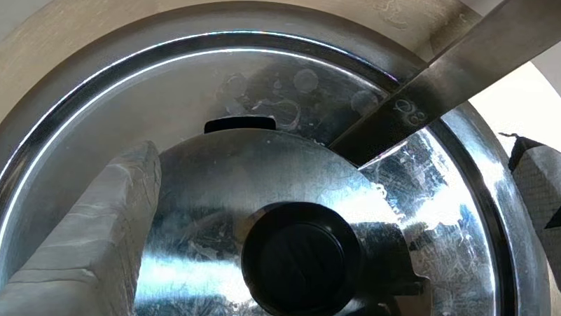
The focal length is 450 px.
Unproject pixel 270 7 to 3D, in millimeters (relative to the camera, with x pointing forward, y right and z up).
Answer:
(179, -4, 58)

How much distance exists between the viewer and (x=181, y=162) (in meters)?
0.170

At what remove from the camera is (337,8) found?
6.96 inches

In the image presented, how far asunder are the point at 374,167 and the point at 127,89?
0.102 meters

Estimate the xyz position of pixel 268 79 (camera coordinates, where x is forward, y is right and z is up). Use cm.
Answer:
(17.9, -0.4, 3.1)

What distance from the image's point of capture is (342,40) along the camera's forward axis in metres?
0.176

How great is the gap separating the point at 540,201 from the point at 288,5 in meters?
0.119

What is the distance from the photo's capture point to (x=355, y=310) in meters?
0.162

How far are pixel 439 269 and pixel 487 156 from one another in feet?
0.150

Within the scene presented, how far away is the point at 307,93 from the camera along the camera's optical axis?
0.178m

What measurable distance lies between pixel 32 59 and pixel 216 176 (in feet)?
0.287

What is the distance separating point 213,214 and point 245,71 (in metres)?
0.057

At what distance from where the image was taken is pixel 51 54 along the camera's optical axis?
0.182 metres

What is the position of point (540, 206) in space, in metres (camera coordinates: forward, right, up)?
(0.100, 0.060, -0.011)

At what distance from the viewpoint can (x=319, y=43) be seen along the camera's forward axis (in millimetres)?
177

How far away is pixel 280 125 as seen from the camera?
0.583 ft

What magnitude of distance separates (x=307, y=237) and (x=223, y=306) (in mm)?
40

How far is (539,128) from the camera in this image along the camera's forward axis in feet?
0.548
